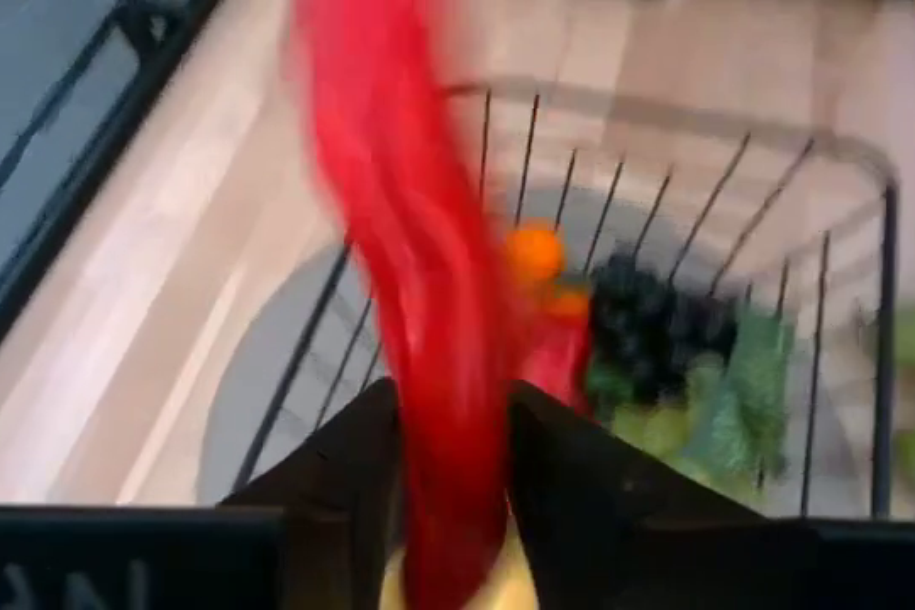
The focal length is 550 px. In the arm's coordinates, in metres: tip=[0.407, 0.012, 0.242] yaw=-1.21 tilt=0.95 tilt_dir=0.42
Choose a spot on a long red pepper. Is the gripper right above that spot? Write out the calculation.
Long red pepper: at (415, 322)
Where the gripper would land: (453, 406)
Gap right in the picture ≈ -0.006 m
Gap up in the picture ≈ 0.007 m
Picture right, in the arm's axes = (cos(yaw), sin(yaw)) = (cos(-1.21), sin(-1.21)) = (0.353, -0.936)
Picture up, in the arm's axes = (-sin(yaw), cos(yaw)) = (0.936, 0.353)
Move = gap right × picture right + gap up × picture up = -0.006 × (0.353, -0.936) + 0.007 × (0.936, 0.353) = (0.004, 0.008) m
New position = tip + move = (0.407, 0.012) + (0.004, 0.008) = (0.411, 0.020) m
Length of the move = √(0.004² + 0.008²) = 0.009 m
Lined up (within 0.02 m)? 0.009 < 0.02, so yes
